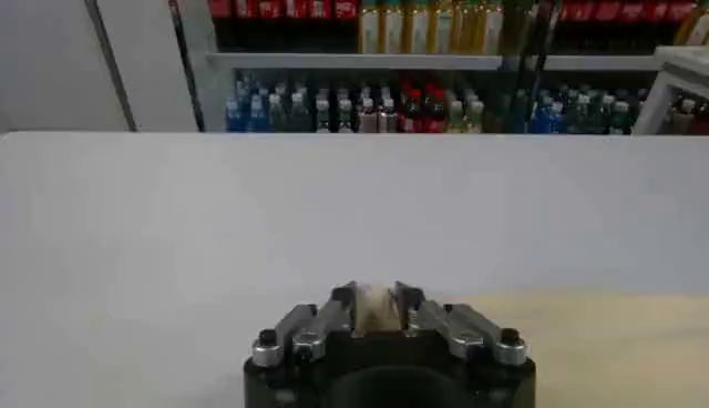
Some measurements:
The range from the camera to pixel (120,26) is one hundred fifty-eight centimetres.
From the lens, pixel (170,90) is about one hundred seventy-five centimetres away.
Looking through the camera, pixel (522,106) is about one hundred thirteen centimetres away.
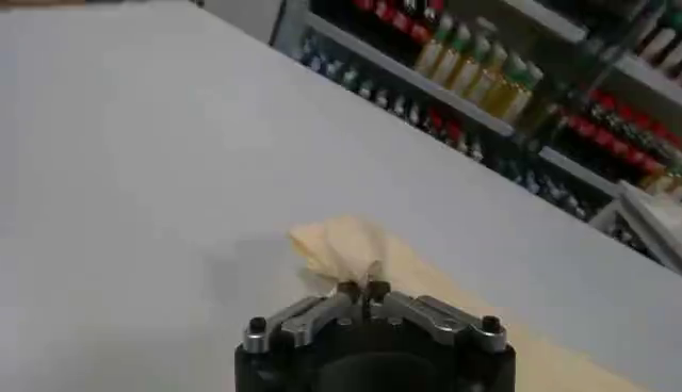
The range from the camera to pixel (529,229) is fifty centimetres.
From the lens, pixel (93,330) is about seventeen centimetres away.
Looking through the camera, pixel (37,166) is about twenty-three centimetres away.
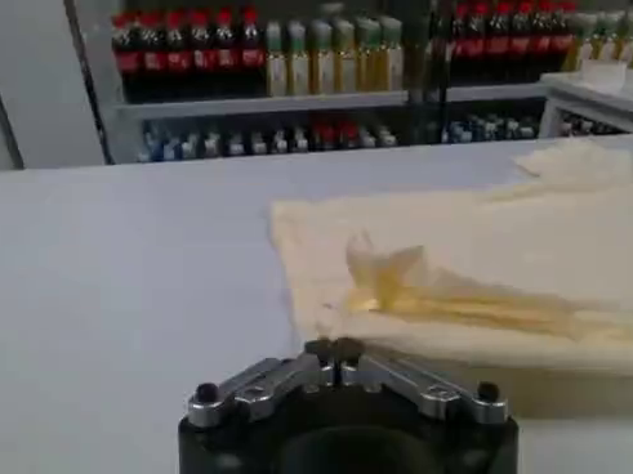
The range from the camera to the T-shirt near (513,258) is thirty-seven centimetres.
From the lens, pixel (18,142) is about one hundred eighty-two centimetres away.
Looking through the camera, pixel (556,272) is about thirty-five centimetres away.
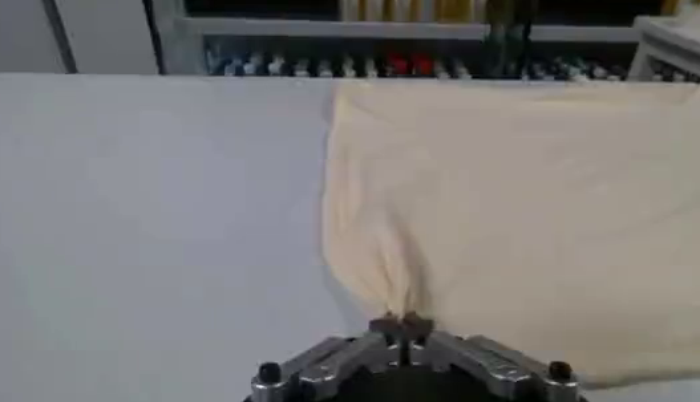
The range from the camera to the fabric near (403,276) is twenty-six centimetres.
From the lens, pixel (214,203) is about thirty-three centimetres away.
Looking through the camera, pixel (640,292) is about twenty-six centimetres away.
